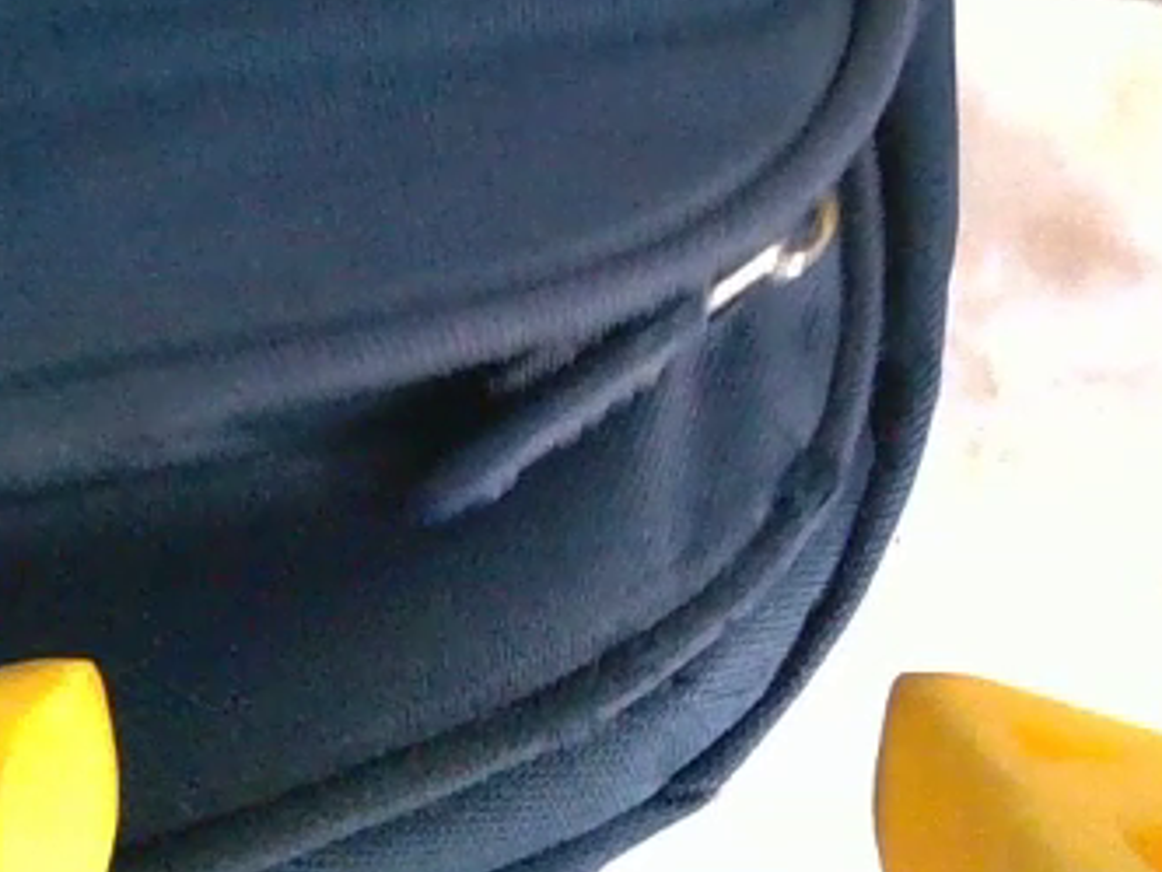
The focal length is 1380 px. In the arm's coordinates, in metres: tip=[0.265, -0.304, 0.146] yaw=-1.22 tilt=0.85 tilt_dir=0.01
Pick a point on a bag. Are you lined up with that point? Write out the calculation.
Bag: pixel (292, 232)
Spot straight below the gripper: (351, 730)
Gap right in the image ≈ -0.011 m
Gap up in the image ≈ 0.041 m
Image right, in the arm's axes = (cos(yaw), sin(yaw)) = (cos(-1.22), sin(-1.22)) = (0.344, -0.939)
Image up, in the arm's axes = (-sin(yaw), cos(yaw)) = (0.939, 0.344)
Move = gap right · image right + gap up · image up = -0.011 · (0.344, -0.939) + 0.041 · (0.939, 0.344) = (0.035, 0.024) m
Target = tip + move = (0.265, -0.304) + (0.035, 0.024) = (0.300, -0.280) m
Distance to move = √(0.035² + 0.024²) = 0.042 m
Lined up (within 0.02 m)? 0.042 ≥ 0.02, so no
